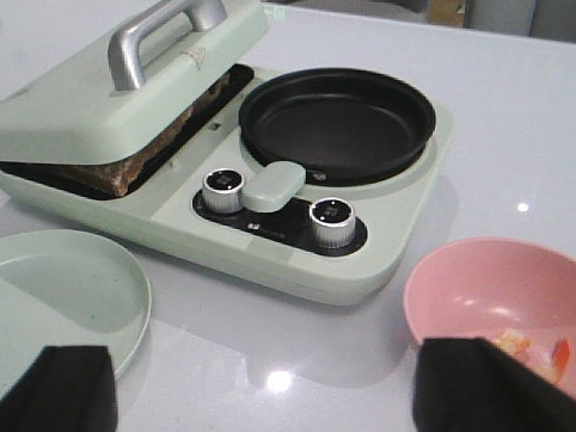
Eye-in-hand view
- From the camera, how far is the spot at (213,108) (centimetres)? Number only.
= 54.9
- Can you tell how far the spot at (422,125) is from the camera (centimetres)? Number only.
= 50.2
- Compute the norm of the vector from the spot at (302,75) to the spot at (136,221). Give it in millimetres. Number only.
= 224
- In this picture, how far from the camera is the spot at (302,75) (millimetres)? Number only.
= 557
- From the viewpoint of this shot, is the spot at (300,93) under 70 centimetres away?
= Yep
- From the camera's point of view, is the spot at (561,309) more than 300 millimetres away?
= Yep
